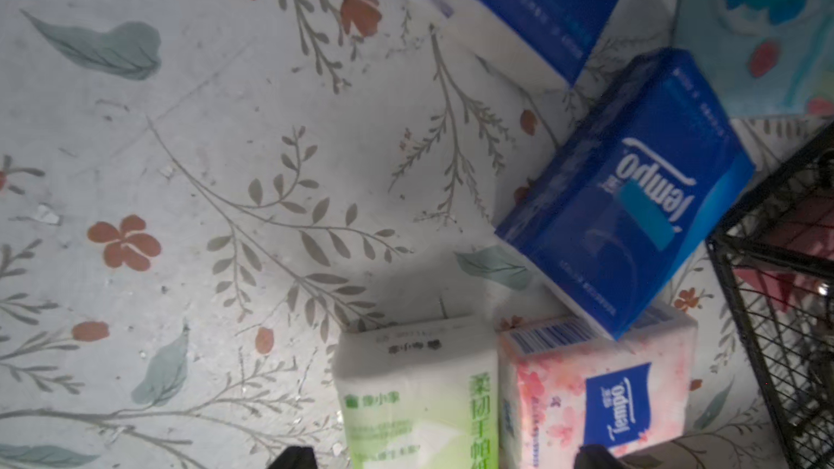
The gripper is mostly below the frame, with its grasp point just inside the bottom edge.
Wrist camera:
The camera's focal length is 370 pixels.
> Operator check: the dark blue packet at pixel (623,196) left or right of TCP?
right
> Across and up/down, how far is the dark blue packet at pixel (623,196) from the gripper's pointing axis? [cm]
right 5.6 centimetres, up 5.3 centimetres
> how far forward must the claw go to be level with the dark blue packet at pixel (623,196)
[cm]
4.4 centimetres
